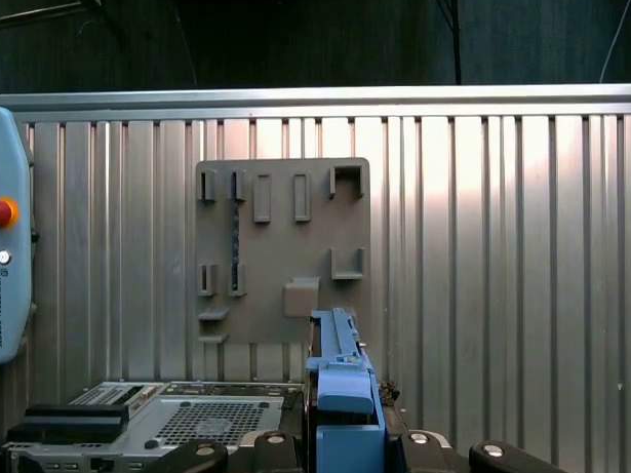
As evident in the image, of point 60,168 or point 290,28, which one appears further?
point 290,28

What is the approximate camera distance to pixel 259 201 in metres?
0.469

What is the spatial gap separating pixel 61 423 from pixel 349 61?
1216 mm

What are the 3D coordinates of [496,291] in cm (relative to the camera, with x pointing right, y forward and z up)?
(21.4, 48.0, -6.6)

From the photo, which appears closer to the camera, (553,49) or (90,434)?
(90,434)

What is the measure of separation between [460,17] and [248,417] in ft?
4.399

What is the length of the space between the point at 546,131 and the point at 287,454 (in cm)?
50.4

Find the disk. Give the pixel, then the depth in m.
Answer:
(344,382), 0.133 m

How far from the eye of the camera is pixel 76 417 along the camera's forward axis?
35.2cm

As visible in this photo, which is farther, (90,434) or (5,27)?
(5,27)

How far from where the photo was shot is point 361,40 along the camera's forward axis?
1.275 m

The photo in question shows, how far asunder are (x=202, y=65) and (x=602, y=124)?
3.788ft

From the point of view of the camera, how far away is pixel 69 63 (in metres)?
1.305

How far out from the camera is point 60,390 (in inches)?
19.33

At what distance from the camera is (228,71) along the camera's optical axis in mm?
1290

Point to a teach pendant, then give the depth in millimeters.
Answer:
[0, 245], 451 millimeters

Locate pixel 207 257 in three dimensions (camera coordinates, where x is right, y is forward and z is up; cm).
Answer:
(-12.7, 47.9, -2.4)

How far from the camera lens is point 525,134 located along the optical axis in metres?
0.480

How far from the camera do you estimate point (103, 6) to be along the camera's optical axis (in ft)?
3.909
